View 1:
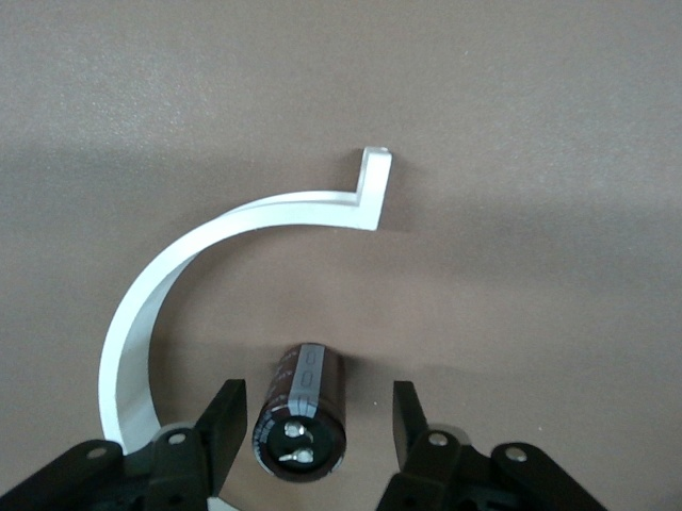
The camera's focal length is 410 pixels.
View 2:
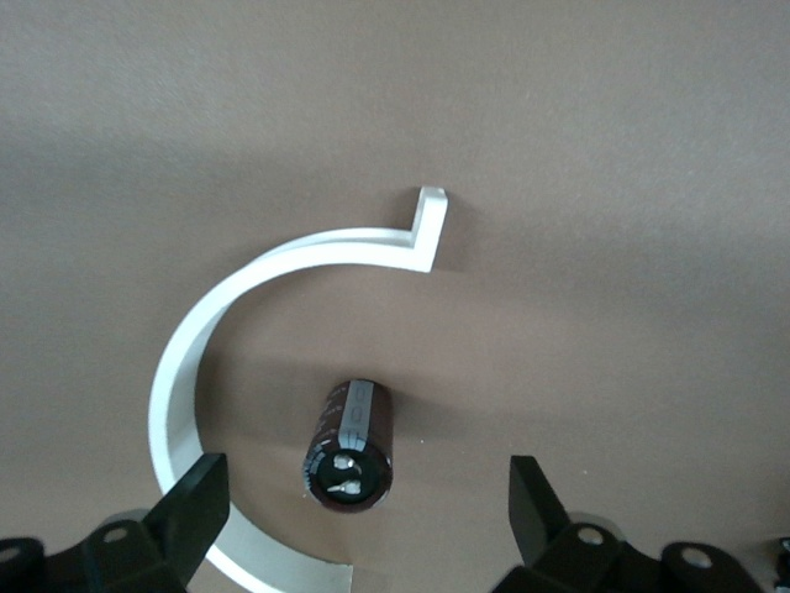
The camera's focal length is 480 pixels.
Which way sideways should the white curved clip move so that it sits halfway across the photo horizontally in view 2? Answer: Right.
